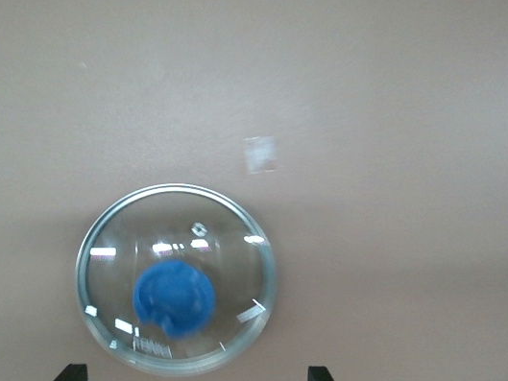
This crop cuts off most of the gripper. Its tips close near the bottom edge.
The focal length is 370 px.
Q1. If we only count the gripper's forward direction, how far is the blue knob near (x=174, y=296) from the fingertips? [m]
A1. 0.114 meters

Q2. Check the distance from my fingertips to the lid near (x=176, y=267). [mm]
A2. 121 millimeters

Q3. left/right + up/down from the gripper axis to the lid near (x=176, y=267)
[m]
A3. 0.025 meters to the left, 0.026 meters up

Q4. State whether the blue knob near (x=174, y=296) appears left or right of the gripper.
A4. Left

